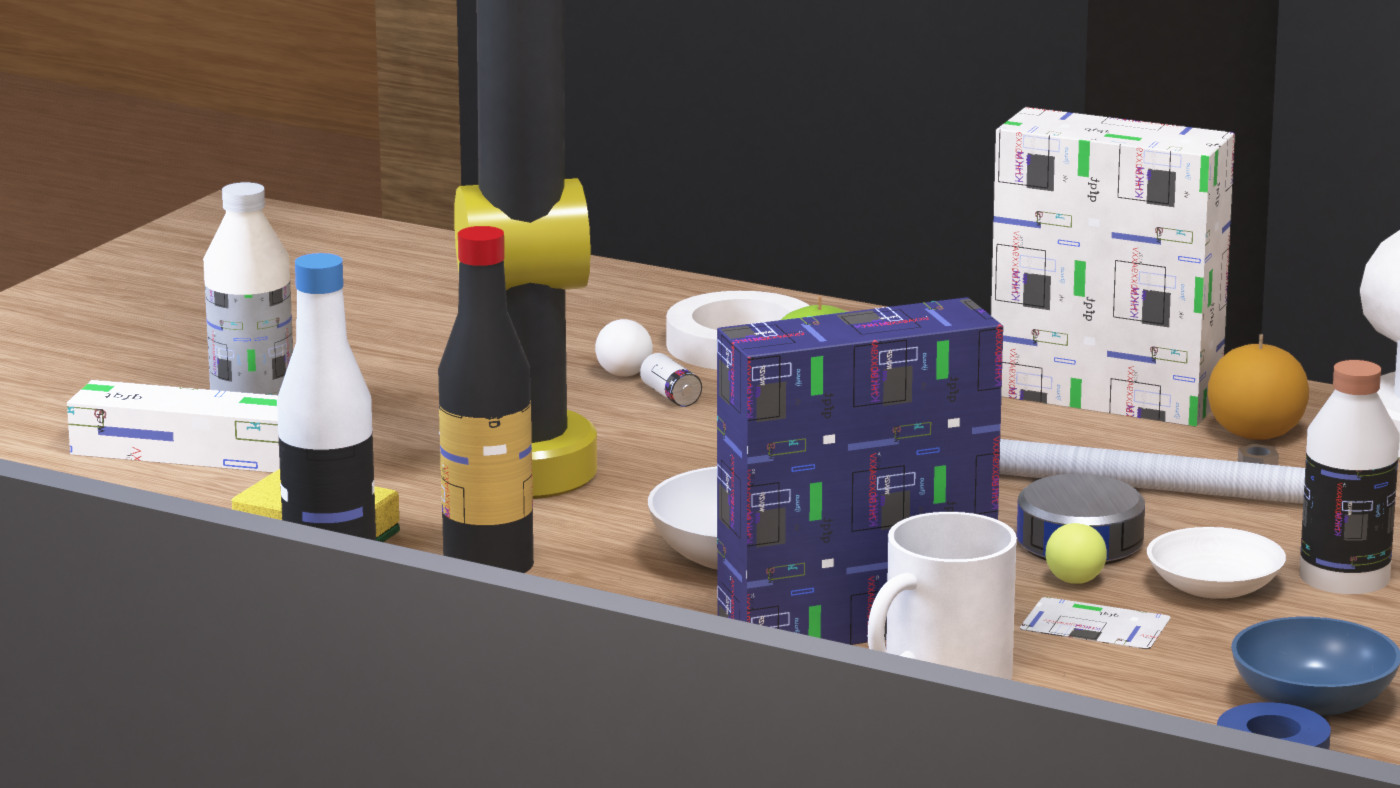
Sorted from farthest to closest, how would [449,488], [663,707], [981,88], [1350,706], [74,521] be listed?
1. [981,88]
2. [449,488]
3. [1350,706]
4. [74,521]
5. [663,707]

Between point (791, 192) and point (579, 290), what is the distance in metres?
0.55

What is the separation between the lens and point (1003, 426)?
9.167ft

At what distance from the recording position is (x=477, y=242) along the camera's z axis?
246.7 centimetres

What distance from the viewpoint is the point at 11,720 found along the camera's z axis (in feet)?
7.26

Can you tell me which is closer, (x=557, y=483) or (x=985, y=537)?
(x=985, y=537)

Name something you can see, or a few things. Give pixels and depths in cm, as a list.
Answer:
- bottle (1350, 486): 248.5 cm

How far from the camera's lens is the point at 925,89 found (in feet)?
11.41

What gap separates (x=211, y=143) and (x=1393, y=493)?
164.93 inches

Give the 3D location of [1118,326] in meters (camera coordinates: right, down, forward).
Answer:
(0.303, -0.049, 2.791)

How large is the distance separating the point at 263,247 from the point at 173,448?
0.16m

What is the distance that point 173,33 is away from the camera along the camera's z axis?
21.784 feet

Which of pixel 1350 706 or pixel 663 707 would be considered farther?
pixel 1350 706

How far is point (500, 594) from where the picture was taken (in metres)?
2.01

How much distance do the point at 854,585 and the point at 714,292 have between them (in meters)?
0.61

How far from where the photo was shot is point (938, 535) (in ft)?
7.89

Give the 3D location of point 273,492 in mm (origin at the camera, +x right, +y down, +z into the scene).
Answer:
(-288, 66, 2600)

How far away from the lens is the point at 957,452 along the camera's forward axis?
241.6 cm
